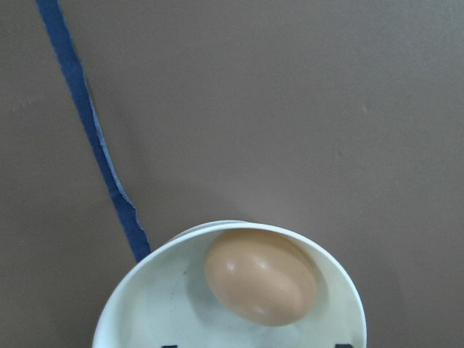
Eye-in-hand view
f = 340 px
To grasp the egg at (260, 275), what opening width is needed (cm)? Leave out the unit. 6.0
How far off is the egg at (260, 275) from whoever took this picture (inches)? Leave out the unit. 6.1
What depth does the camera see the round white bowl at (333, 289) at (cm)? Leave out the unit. 17.3
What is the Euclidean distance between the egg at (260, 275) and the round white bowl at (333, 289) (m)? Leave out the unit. 0.045
